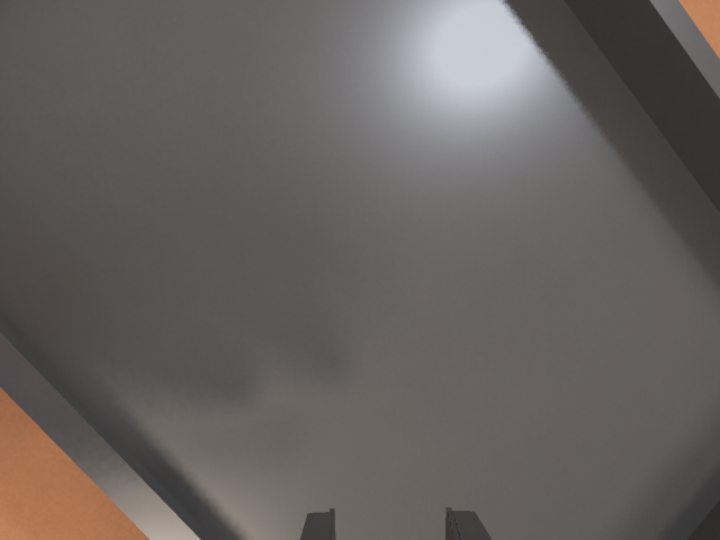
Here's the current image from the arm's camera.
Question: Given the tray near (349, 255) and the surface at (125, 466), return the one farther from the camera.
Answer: The tray near (349, 255).

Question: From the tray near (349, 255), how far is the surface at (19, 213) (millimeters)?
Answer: Approximately 70 millimeters.

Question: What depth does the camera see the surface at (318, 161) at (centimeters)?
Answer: Approximately 18.3 centimeters.

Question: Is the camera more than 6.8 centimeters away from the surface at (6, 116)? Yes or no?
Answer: Yes.

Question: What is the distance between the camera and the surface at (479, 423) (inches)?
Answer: Approximately 7.7 inches.

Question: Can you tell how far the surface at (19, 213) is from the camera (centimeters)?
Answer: Approximately 16.2 centimeters.

